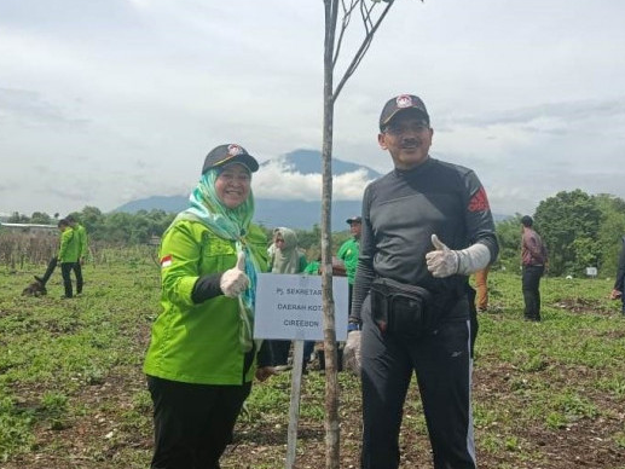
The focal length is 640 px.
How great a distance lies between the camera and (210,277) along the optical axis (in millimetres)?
2647

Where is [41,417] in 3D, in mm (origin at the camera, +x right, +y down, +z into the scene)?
(-2475, 1673, 5725)

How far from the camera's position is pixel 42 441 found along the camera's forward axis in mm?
5109

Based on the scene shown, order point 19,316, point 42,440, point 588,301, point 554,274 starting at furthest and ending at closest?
point 554,274 → point 588,301 → point 19,316 → point 42,440

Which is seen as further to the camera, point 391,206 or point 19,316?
point 19,316

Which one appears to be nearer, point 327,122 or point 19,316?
point 327,122

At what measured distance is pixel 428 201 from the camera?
2920mm

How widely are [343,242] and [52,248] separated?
23743 millimetres

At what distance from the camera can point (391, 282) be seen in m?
2.90

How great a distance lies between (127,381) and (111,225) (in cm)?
4613

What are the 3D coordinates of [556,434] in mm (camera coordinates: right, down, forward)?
(2087, 1712, 5449)

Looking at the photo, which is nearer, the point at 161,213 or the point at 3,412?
the point at 3,412

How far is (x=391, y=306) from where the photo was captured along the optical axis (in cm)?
281

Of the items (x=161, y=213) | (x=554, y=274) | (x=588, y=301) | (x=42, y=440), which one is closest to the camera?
(x=42, y=440)

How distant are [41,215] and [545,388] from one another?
218ft

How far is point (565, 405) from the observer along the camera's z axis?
6244mm

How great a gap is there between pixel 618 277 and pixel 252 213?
645cm

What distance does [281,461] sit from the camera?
15.4 ft

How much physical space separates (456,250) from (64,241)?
1285 cm

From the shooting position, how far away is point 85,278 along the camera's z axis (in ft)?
67.6

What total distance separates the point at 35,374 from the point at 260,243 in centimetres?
530

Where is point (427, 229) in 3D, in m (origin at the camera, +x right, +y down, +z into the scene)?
(0.51, -0.02, 2.88)

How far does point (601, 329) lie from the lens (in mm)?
11455
